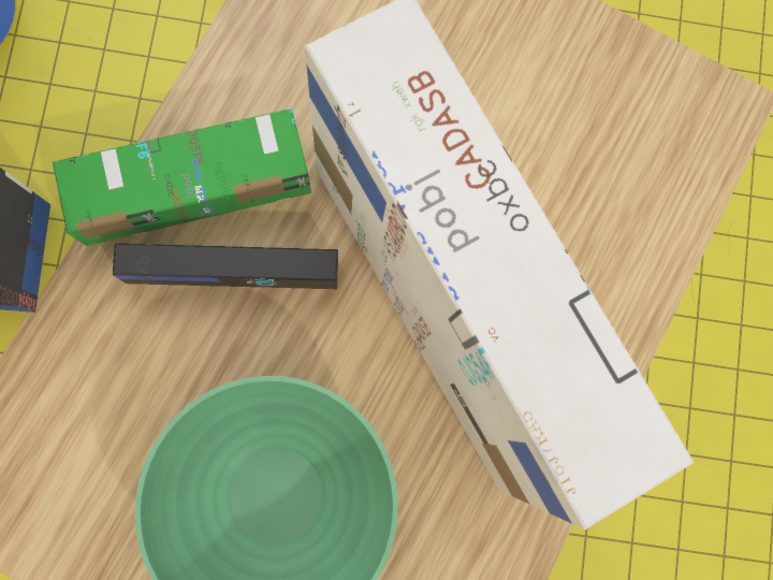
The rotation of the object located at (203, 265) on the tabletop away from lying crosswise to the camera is 1 deg.
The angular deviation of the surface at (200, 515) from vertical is 47 deg.
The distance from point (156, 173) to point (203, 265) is 4.5 cm.
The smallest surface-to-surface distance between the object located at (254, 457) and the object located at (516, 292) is 3.7 cm.
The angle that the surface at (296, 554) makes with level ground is 37 deg.
